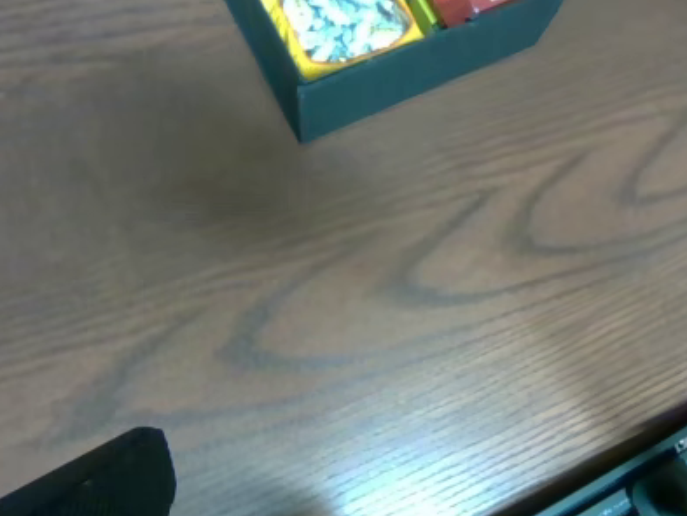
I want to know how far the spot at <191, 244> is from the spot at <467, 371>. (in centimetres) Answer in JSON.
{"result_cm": 20.4}
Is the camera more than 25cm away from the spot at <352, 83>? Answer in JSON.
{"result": true}
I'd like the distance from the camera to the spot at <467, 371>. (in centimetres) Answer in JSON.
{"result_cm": 38.1}
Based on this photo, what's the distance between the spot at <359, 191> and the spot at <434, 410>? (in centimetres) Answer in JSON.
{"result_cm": 15.9}
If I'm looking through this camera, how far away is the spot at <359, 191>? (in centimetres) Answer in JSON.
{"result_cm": 40.5}
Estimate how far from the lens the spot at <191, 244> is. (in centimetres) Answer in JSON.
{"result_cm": 39.4}
